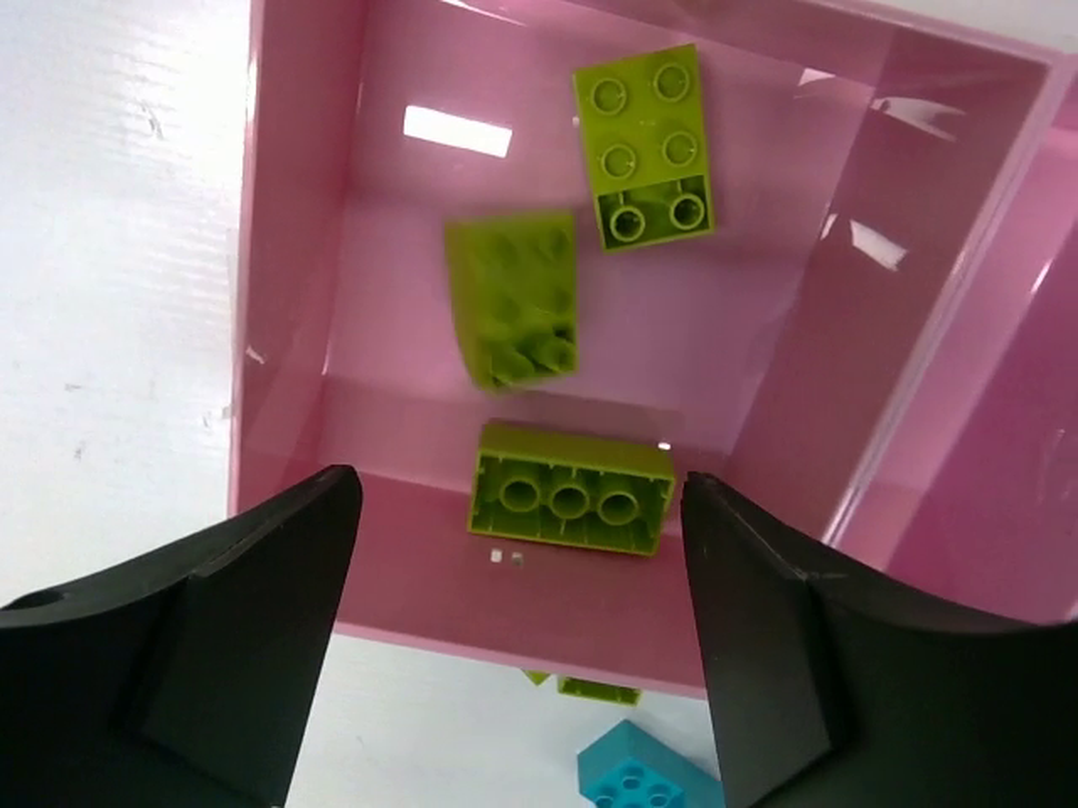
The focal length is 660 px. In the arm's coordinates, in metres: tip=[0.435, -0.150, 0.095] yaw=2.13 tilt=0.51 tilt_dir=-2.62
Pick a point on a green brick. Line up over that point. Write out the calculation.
Green brick: pixel (642, 110)
Spot straight below the gripper: (517, 376)
Gap right in the image ≈ 0.034 m
Gap up in the image ≈ 0.080 m
Image right, in the arm's axes = (cos(yaw), sin(yaw)) = (cos(2.13), sin(2.13)) = (-0.531, 0.848)
Image up, in the arm's axes = (-sin(yaw), cos(yaw)) = (-0.848, -0.531)
Move = gap right * image right + gap up * image up = 0.034 * (-0.531, 0.848) + 0.080 * (-0.848, -0.531) = (-0.086, -0.014) m
Goal = tip + move = (0.435, -0.150) + (-0.086, -0.014) = (0.349, -0.164) m
Length of the move = sqrt((-0.086)^2 + (-0.014)^2) = 0.087 m
Lined up before the move (within 0.02 m)? 0.087 >= 0.02, so no
